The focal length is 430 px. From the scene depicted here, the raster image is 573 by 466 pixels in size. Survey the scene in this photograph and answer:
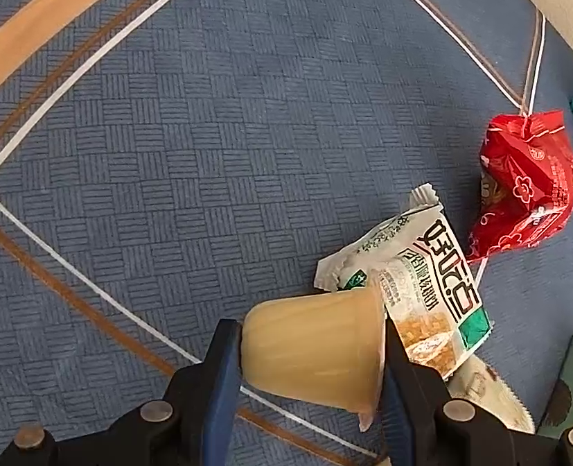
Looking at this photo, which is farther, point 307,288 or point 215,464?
point 307,288

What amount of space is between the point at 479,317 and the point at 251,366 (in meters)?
0.106

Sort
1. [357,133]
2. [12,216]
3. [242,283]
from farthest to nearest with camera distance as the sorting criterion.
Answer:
[357,133] → [242,283] → [12,216]

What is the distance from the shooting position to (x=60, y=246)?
128 mm

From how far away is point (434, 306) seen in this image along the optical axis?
156 mm

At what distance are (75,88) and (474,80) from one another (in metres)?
0.215

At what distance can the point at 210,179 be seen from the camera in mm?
154

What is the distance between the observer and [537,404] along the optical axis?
0.686 feet

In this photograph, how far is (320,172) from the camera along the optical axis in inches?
6.80

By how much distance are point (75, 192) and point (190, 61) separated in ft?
0.225

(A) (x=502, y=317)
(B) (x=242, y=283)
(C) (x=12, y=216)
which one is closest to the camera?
(C) (x=12, y=216)

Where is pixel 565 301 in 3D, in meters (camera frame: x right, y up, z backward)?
(0.180, -0.046, -0.232)

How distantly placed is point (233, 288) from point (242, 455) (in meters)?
0.063

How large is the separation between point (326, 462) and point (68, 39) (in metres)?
0.195

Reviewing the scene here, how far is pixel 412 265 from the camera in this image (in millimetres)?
152

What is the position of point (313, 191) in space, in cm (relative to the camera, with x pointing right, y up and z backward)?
(1.1, 1.6, -17.0)

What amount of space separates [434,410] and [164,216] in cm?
10.7

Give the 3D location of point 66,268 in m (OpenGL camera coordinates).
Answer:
(-0.073, -0.012, -0.128)

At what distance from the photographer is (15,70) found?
0.417ft

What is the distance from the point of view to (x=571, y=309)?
0.234 m

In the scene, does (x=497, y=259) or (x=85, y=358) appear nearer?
(x=85, y=358)

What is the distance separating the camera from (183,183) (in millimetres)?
149

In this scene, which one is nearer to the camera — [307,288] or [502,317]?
[307,288]
